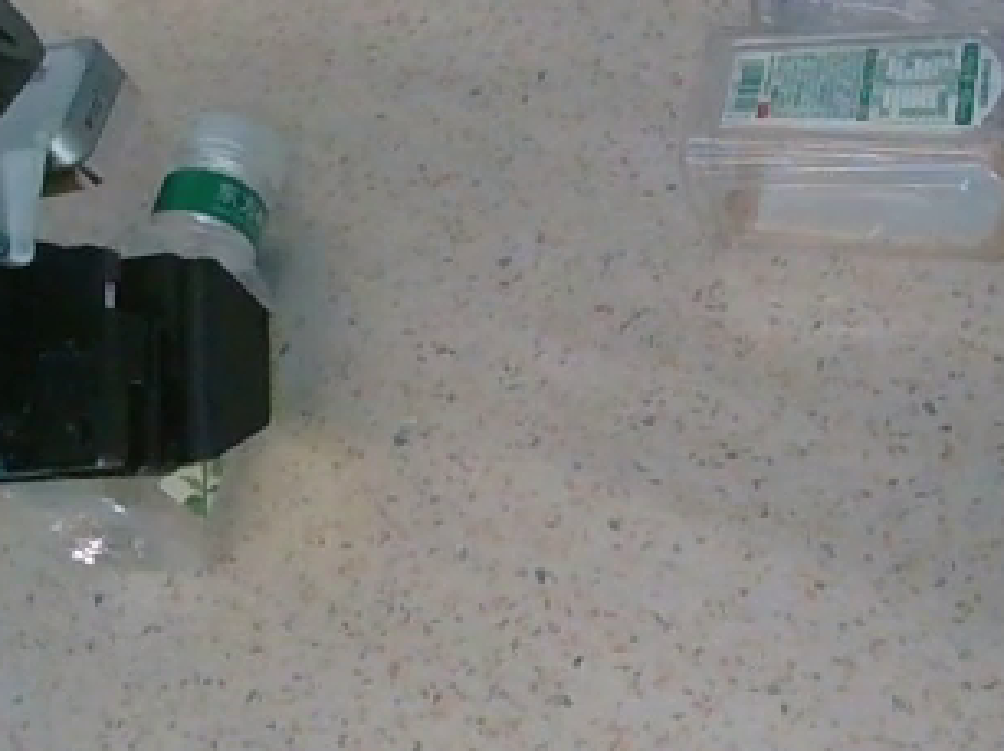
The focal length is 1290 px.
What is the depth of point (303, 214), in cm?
49.0
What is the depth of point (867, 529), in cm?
35.9
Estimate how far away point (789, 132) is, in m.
0.37
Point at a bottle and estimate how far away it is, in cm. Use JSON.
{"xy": [851, 139], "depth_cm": 36.1}
